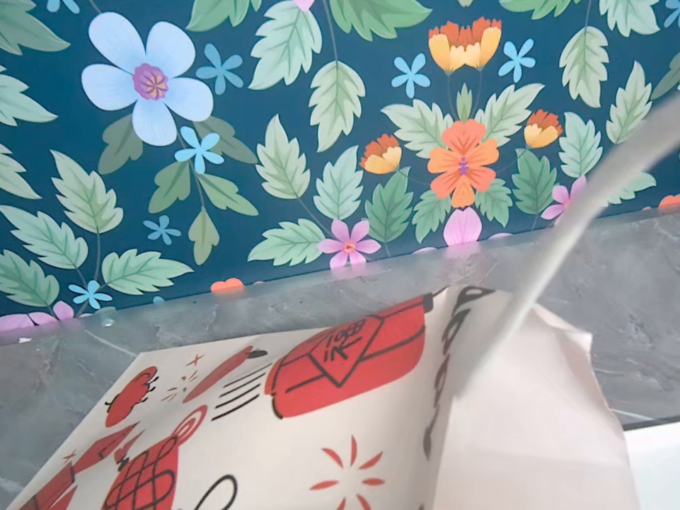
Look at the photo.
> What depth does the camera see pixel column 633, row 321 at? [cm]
37.3 cm.
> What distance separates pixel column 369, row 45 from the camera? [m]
0.405 m.
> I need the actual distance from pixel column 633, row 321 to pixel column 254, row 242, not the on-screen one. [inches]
14.2 in.
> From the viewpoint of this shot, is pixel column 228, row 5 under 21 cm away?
No.
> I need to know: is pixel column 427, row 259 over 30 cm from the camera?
Yes.
